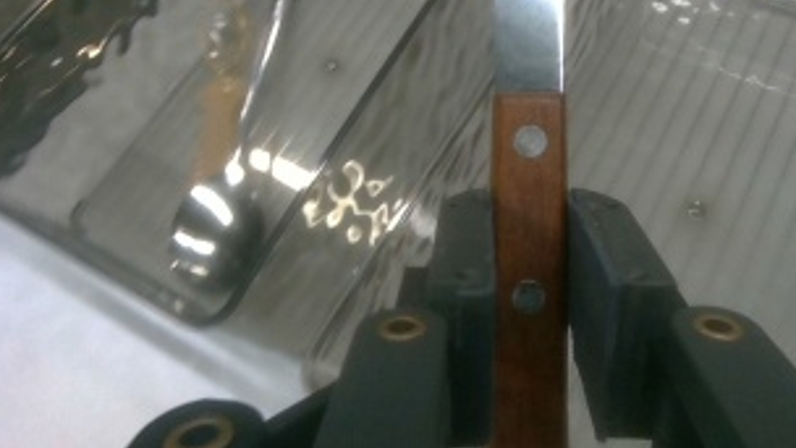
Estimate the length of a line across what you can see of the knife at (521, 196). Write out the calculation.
Real span: about 1.1 cm
Endpoints: (493, 196), (564, 196)
Apparent span = 564 - 493 = 71 px
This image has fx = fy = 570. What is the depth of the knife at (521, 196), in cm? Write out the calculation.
Depth = focal length * real span / apparent span = 570 * 1.1 / 71 = 8.8 cm
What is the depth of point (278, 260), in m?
0.173
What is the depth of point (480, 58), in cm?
25.6
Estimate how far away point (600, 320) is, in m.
0.073
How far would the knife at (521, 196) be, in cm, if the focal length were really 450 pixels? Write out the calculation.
Depth = focal length * real span / apparent span = 450 * 1.1 / 71 = 7.0 cm
